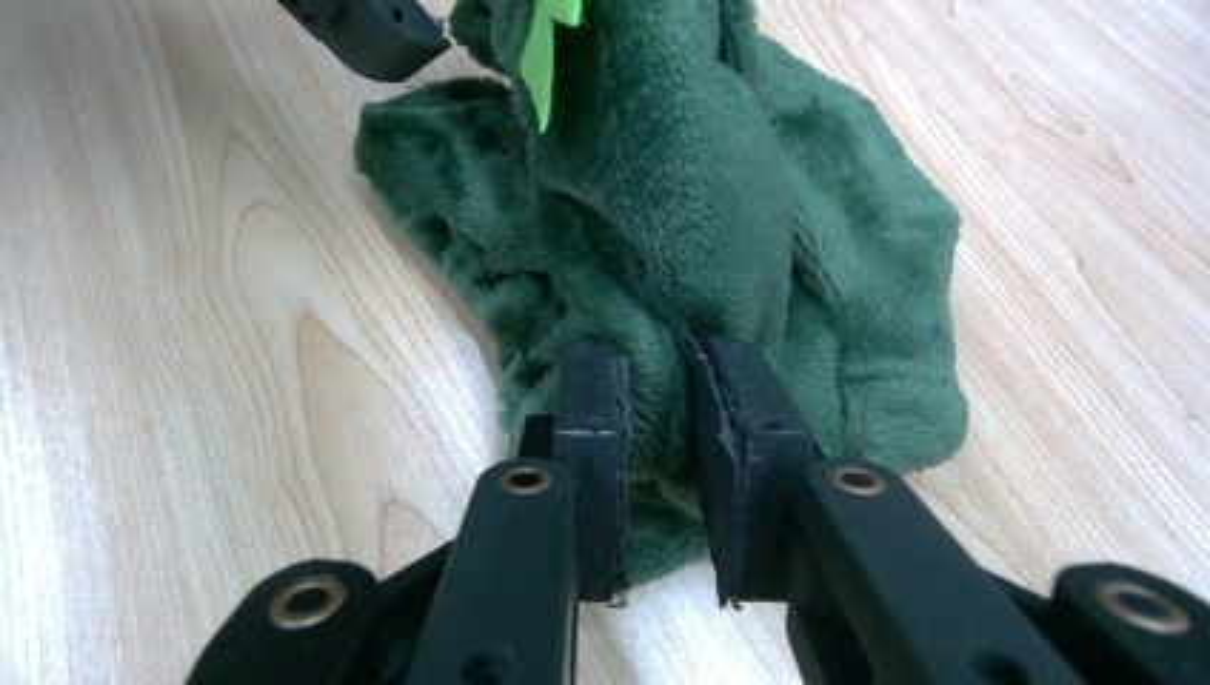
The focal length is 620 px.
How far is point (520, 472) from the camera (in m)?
0.070
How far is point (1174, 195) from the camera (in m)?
0.229
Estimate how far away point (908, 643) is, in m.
0.048
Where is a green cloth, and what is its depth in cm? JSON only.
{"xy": [717, 204], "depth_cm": 9.4}
